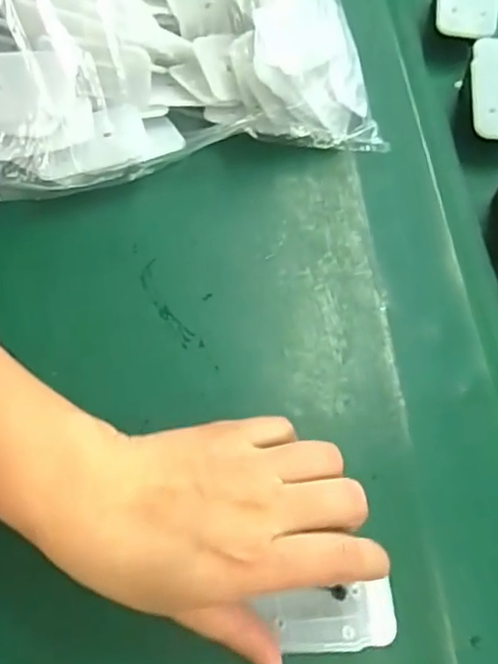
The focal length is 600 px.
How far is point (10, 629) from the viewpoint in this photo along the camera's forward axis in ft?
0.954

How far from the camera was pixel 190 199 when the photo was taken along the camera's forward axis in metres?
0.367

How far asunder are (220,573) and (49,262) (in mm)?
203

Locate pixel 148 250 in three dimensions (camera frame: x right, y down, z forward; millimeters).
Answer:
(-60, -49, 352)

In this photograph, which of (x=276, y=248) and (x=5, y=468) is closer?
(x=5, y=468)

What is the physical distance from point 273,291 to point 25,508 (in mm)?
178

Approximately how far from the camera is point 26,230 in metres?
0.344

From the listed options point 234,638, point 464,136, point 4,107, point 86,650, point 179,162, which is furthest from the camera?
point 464,136

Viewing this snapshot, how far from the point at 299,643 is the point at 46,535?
0.128 metres

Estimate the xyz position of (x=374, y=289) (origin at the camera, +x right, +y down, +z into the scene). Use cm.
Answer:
(7.2, -2.6, 35.5)

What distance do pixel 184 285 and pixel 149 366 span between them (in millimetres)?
51

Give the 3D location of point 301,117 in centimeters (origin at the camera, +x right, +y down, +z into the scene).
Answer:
(3.2, -13.2, 36.3)

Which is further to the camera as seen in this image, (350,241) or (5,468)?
(350,241)

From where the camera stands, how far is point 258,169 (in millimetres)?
377

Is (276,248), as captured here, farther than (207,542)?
Yes

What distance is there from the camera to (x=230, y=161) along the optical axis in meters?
0.374

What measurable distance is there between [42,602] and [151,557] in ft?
0.317

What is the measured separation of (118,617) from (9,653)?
0.172ft

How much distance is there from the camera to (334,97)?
36.8 centimetres

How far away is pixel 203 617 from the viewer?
0.265m

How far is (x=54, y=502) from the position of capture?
0.232 m

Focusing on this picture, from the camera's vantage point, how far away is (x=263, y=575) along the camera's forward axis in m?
0.241

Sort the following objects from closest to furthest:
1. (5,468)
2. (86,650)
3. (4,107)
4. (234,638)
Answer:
(5,468)
(234,638)
(86,650)
(4,107)
